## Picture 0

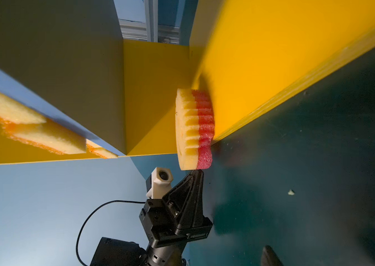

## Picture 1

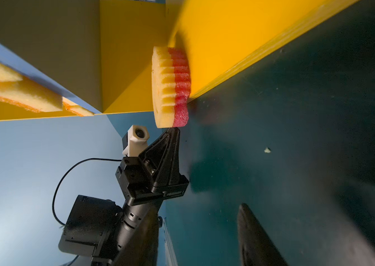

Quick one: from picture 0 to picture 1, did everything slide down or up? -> Up.
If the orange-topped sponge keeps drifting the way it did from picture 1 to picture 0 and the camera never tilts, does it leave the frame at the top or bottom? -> Bottom.
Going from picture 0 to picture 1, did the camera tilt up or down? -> Down.
